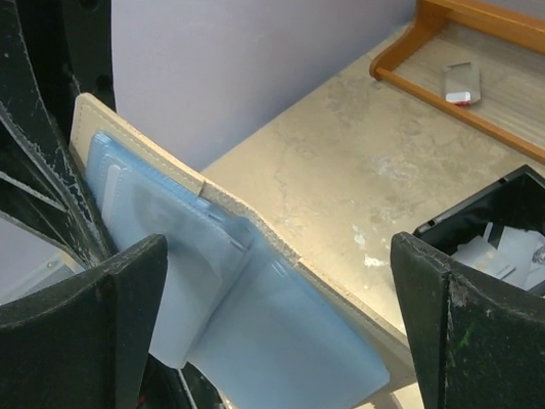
Question: Which is nearer to the camera, would you say: the surface at (217, 374) or the surface at (475, 106)?
Answer: the surface at (217, 374)

Question: Find the distance between the surface at (472, 231) and the camera. Roughly is fine.
Answer: 0.47 m

Question: Let me know how far beyond the surface at (224, 400) the surface at (350, 134) sits along the viewing direction. Roughly is fine.
Answer: 0.16 m

Question: Taking depth into account, what's the distance between the surface at (350, 134) and the surface at (217, 374)? Roughly is fine.
Answer: 0.52 m

Question: Tell me if the surface at (518, 20) is nearer to the camera than 1 m. Write 1 for yes and 0 for no.
Answer: 1

Question: Give me the depth of the surface at (229, 30). Roughly is fine.
Answer: 0.61 m

